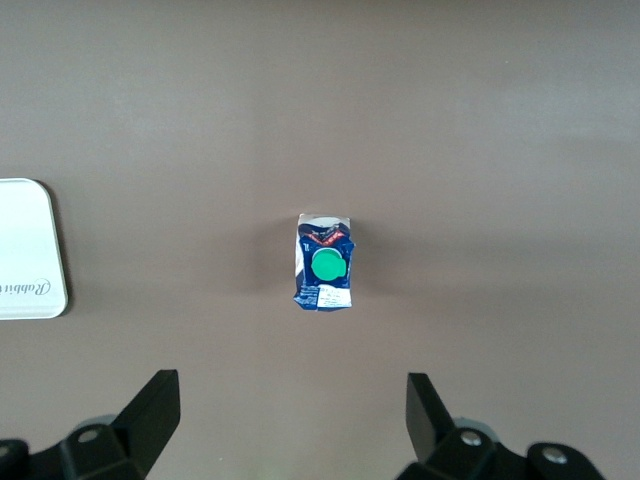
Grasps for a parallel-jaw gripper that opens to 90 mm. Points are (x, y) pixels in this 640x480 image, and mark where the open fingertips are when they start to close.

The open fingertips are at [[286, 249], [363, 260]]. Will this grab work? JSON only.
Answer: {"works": true}

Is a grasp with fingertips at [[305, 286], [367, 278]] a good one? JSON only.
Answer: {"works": false, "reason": "finger_hits_object"}

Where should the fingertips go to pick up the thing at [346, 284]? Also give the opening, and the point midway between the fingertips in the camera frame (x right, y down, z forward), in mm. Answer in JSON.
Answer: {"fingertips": [[294, 264], [358, 267]], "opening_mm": 70, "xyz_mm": [5, 27, 427]}

